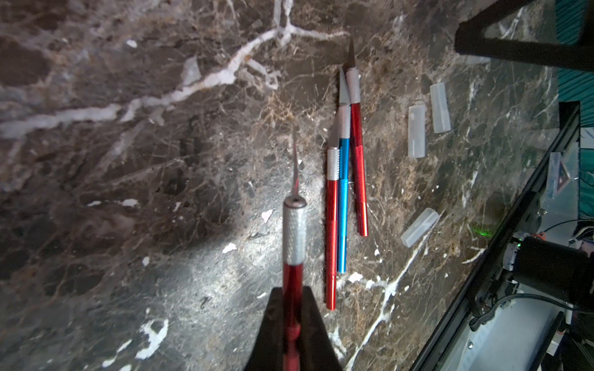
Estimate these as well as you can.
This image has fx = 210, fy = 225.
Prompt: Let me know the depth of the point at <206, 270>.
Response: Around 4.7 in

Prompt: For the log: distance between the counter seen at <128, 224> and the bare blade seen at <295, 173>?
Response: Around 3.6 in

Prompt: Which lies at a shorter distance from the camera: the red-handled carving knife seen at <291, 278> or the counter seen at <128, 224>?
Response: The red-handled carving knife

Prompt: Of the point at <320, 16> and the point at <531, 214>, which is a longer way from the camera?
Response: The point at <531, 214>

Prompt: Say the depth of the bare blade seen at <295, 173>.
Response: Around 5.3 in

